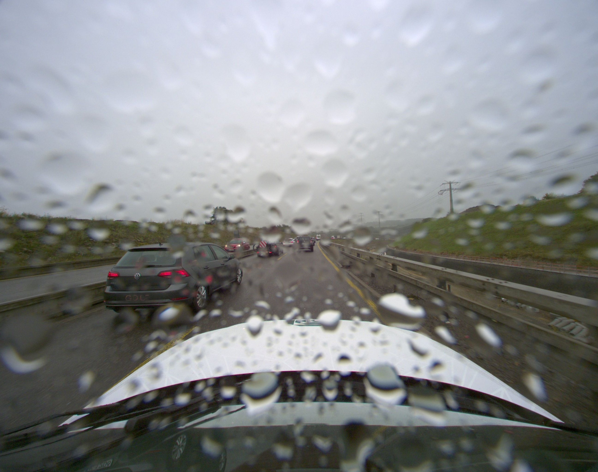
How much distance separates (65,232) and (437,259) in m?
89.6

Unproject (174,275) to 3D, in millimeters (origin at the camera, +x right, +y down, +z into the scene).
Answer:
(-2301, 719, 4005)

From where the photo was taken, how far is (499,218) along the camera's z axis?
78.2 meters

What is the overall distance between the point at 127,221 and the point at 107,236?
377 inches

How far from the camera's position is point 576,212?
51.7m

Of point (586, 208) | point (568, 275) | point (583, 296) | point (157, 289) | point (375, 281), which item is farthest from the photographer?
point (586, 208)

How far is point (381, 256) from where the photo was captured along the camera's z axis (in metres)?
6.36

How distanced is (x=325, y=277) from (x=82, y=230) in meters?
26.4

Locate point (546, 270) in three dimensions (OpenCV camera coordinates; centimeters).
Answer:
(4160, 603, 3832)

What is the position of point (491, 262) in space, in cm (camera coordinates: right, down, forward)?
(4302, 628, 5114)

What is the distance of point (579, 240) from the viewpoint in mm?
40890

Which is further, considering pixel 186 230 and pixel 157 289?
pixel 186 230

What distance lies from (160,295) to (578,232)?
67498mm

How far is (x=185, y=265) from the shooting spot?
14.0 feet

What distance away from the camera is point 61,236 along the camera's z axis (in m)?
19.6

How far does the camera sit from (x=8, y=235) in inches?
649

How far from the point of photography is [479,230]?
3011 inches

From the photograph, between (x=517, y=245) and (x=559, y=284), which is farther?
(x=517, y=245)

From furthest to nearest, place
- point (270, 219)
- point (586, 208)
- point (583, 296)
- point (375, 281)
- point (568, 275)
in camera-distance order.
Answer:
point (586, 208)
point (568, 275)
point (583, 296)
point (270, 219)
point (375, 281)

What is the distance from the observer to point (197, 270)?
4.38 meters

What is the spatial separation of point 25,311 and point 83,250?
21.8 metres

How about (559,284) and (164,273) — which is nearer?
(164,273)

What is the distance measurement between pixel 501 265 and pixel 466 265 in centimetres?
1253
